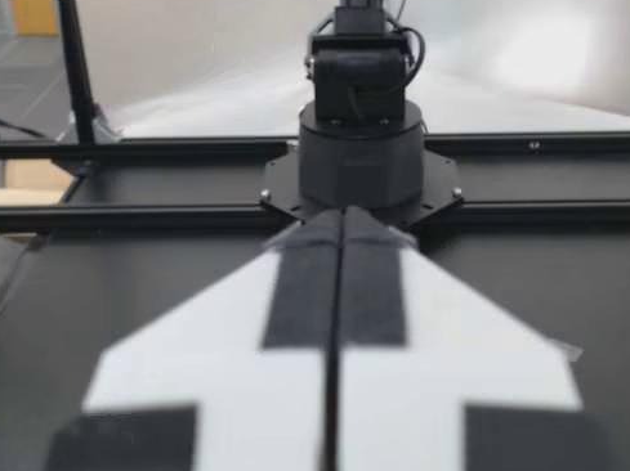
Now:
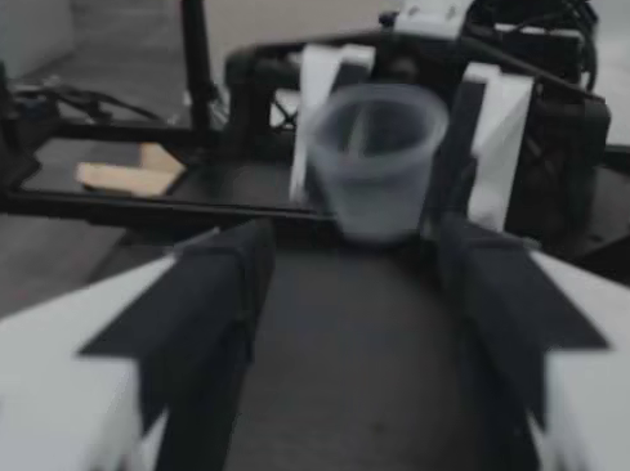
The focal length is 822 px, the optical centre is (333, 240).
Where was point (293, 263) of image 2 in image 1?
[186, 248]
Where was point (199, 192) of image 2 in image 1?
[91, 198]
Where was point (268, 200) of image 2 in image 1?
[156, 199]
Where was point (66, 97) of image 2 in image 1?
out of view
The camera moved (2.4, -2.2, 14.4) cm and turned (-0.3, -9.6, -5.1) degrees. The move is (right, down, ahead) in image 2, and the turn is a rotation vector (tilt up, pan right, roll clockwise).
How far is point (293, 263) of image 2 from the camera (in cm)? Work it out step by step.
Same point in image 1: (186, 248)
Lens distortion: small
Without the rotation = (186, 248) rotated by (0.3, 9.6, 5.1) degrees = (325, 237)
Disparity in x = 325 − 293 = 32 px
Pixels from centre = 325 − 333 = -8 px
Depth = (focal length × move right − pixels from centre × move ahead) / disparity = (822 × 2.4 − (-8) × 14.4) / 32 = (1972.8 − (-115.2)) / 32 = 2088 / 32 = 65.2 cm
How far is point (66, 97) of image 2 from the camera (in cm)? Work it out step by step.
Same point in image 1: out of view, so can't triangulate
Estimated depth ≈ 90.1 cm
